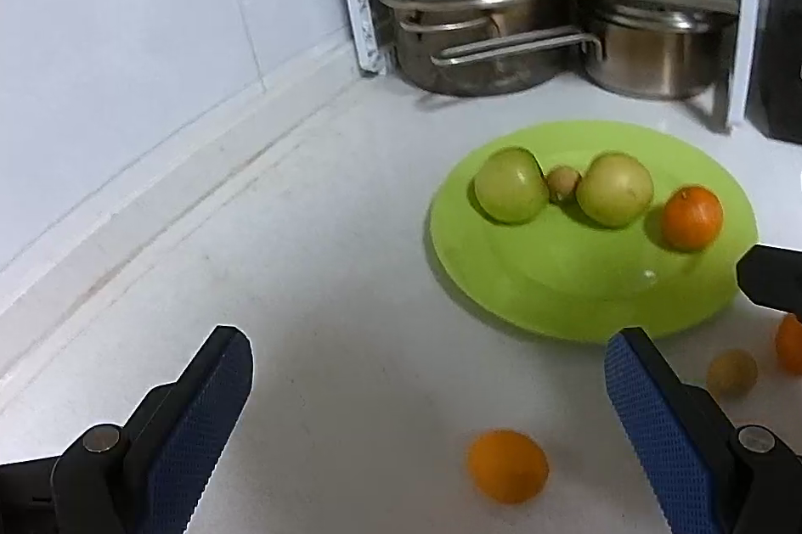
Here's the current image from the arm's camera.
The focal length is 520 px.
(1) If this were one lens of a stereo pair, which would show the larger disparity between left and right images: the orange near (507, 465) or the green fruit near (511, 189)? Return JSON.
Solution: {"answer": "the orange"}
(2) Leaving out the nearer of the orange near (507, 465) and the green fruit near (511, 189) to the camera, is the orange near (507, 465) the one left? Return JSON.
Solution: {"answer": "no"}
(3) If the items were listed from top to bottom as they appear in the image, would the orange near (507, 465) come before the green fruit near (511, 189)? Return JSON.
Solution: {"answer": "no"}
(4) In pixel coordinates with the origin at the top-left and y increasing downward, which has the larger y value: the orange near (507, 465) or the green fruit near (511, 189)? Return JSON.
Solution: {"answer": "the orange"}
